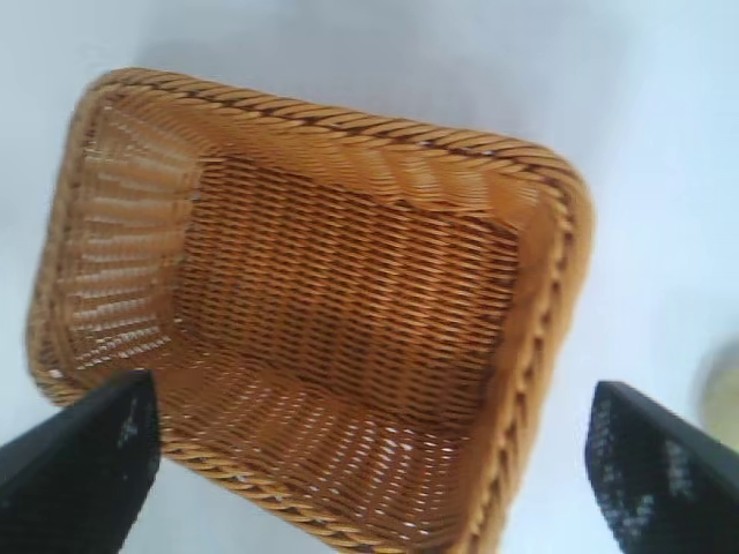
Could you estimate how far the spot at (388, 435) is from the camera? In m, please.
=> Approx. 0.328 m
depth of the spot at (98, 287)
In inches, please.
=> Approx. 14.2 in
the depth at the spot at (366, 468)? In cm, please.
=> Approx. 30.4 cm
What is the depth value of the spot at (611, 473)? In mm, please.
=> Approx. 111 mm
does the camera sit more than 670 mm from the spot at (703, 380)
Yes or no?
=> No
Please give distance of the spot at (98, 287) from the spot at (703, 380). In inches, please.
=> Approx. 13.2 in
